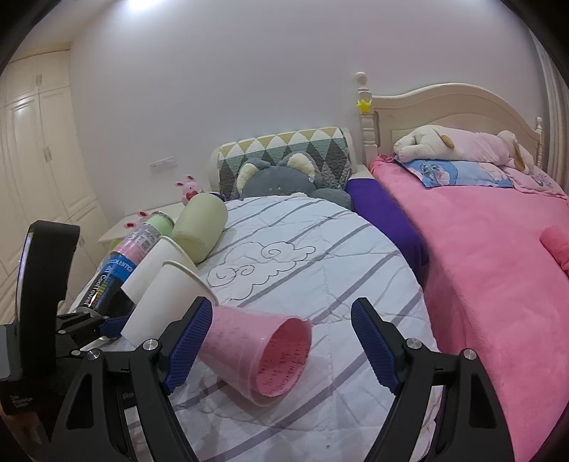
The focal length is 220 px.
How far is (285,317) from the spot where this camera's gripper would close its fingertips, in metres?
0.010

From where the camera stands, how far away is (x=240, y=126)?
108.1 cm

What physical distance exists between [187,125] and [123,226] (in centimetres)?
88.2

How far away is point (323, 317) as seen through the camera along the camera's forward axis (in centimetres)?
19.0

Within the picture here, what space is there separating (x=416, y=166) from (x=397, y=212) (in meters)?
0.390

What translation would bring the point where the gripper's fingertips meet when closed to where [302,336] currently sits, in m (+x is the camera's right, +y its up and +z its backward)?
(0.015, -0.032, -0.024)

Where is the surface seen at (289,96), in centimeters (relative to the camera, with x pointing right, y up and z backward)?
(4.6, 76.2, -95.7)

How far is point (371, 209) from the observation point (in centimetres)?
64.6

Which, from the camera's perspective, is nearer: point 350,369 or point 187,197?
point 350,369

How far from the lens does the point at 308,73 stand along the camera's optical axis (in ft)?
2.844

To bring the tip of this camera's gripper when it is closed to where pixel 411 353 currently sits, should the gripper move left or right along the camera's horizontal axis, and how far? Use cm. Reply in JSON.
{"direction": "right", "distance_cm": 4.8}

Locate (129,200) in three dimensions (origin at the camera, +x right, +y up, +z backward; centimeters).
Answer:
(-121.2, 34.7, -144.3)

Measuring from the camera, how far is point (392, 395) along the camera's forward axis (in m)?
0.113

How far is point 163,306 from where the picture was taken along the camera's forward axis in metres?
0.156

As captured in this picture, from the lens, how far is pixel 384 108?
88.2 cm

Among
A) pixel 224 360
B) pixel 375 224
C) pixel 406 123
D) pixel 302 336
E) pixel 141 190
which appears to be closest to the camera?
pixel 224 360

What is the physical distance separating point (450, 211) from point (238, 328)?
2.357 ft

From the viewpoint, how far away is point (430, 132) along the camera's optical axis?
77.3cm

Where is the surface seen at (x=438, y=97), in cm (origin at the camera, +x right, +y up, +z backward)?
(86.3, 79.9, -76.3)

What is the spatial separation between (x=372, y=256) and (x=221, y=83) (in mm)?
1210

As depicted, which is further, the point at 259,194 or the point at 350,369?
the point at 259,194

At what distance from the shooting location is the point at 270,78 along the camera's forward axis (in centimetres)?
90.6

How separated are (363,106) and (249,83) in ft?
1.966

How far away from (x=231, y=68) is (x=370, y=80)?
2.416 ft

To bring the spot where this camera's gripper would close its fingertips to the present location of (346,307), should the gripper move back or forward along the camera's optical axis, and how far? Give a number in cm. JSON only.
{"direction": "forward", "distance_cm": 6.4}

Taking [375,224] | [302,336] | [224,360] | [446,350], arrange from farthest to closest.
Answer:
[375,224] → [446,350] → [302,336] → [224,360]

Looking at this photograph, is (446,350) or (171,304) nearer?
(171,304)
